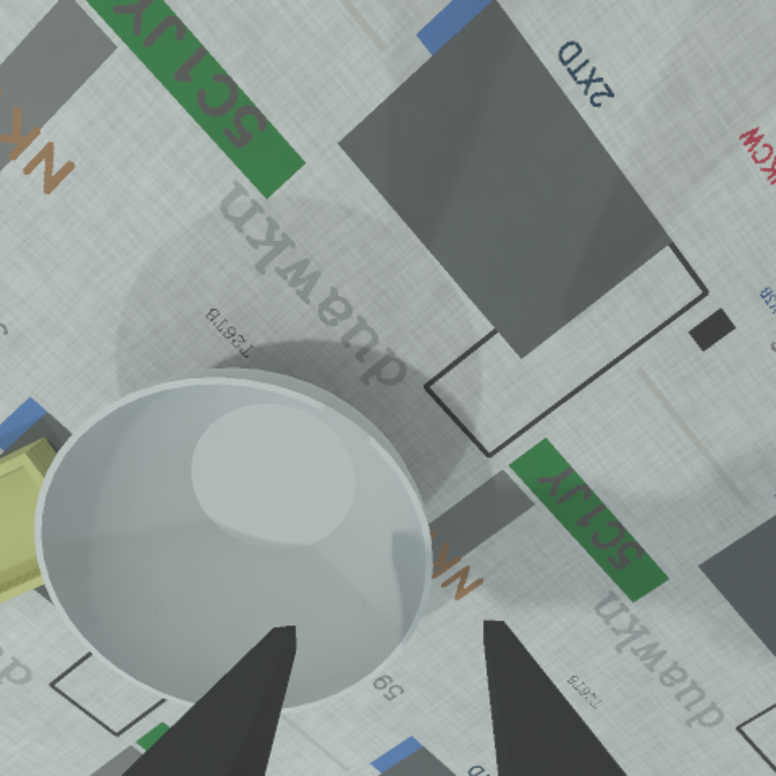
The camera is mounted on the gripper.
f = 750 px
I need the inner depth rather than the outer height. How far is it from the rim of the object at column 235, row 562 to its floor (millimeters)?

43

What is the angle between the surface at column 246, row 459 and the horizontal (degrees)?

0

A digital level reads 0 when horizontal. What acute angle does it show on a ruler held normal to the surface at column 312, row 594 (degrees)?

36

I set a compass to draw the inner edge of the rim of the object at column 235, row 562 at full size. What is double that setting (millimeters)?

94

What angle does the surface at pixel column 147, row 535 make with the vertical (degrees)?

34

